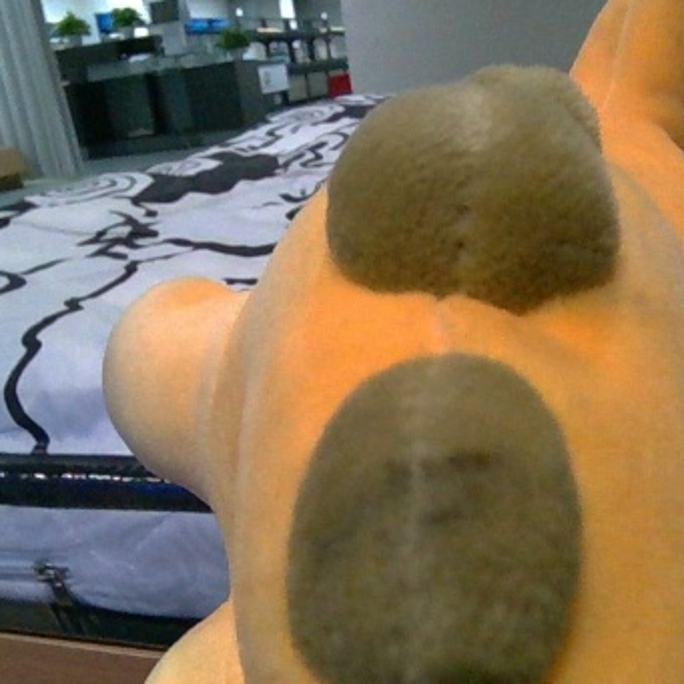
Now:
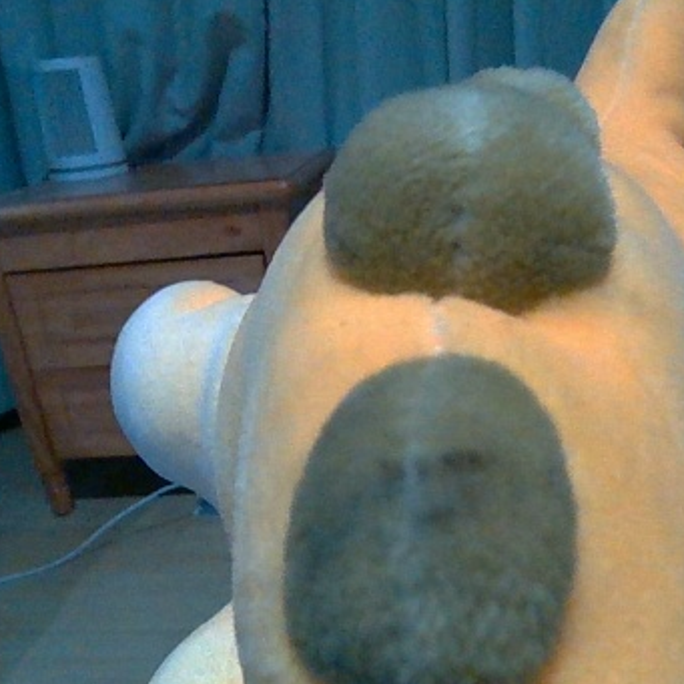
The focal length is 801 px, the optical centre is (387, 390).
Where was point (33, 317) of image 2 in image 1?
hidden
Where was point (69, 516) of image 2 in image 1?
hidden
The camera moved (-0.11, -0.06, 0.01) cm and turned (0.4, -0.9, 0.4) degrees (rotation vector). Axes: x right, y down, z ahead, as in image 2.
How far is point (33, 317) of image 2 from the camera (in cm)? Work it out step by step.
Same point in image 1: hidden, so can't triangulate
Depth by eye ≈ 109.6 cm
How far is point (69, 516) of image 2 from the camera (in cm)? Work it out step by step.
Same point in image 1: hidden, so can't triangulate
Depth by eye ≈ 124.0 cm
